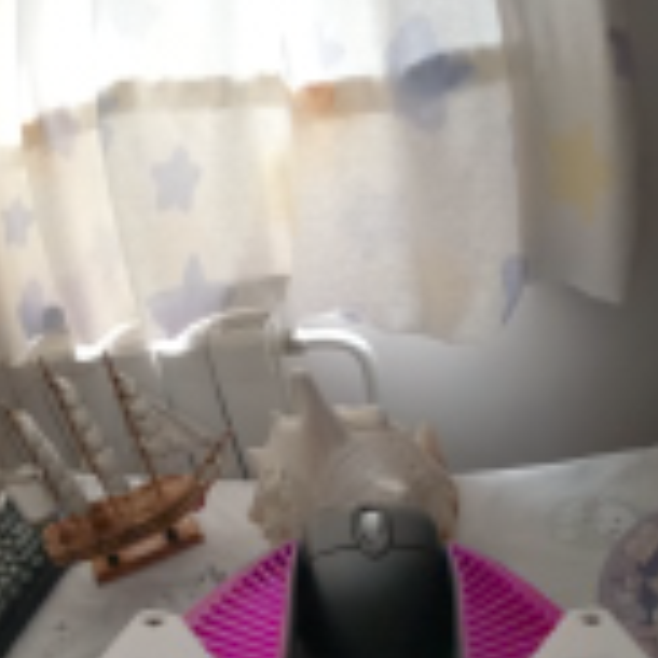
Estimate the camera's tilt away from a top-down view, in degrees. 65
